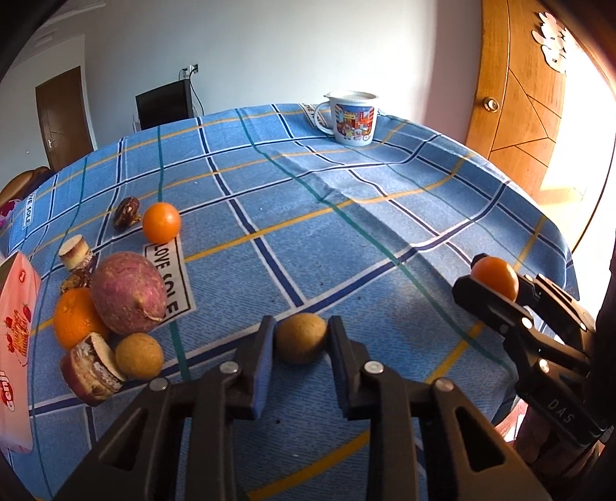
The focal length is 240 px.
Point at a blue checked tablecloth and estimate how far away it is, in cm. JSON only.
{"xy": [347, 216], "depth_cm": 20.5}
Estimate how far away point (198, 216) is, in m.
0.21
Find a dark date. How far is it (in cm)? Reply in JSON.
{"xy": [126, 213], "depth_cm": 18.3}
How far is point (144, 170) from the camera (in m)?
0.29
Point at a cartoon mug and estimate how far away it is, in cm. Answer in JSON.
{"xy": [352, 118], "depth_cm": 34.6}
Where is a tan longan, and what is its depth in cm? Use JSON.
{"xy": [301, 337], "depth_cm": 10.5}
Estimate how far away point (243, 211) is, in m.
0.21
